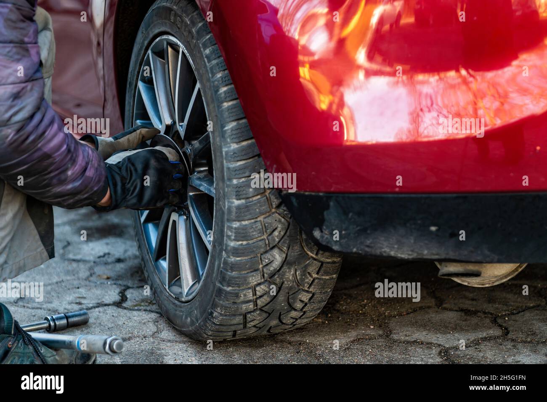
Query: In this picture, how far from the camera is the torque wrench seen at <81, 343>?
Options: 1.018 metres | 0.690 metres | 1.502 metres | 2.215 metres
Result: 1.502 metres
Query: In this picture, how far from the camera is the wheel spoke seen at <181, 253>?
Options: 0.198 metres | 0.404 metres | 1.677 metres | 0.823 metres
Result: 1.677 metres
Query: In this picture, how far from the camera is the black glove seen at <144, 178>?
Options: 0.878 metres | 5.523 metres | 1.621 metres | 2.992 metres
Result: 1.621 metres
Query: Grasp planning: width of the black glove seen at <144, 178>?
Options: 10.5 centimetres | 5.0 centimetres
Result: 10.5 centimetres
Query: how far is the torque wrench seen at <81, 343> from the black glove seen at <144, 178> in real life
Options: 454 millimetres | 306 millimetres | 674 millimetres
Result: 306 millimetres
